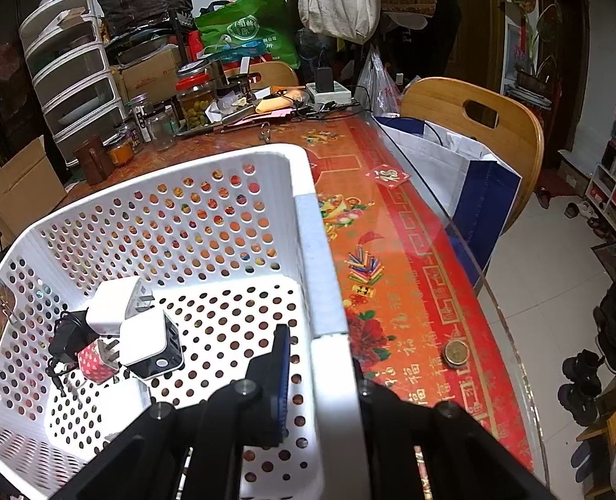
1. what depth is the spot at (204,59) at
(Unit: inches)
21.7
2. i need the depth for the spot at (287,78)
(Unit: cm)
88.7
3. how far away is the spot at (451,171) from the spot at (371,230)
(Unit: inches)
10.6
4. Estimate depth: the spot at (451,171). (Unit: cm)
43.2
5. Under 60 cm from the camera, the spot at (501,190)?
yes
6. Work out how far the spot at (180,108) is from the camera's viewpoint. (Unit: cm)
62.1
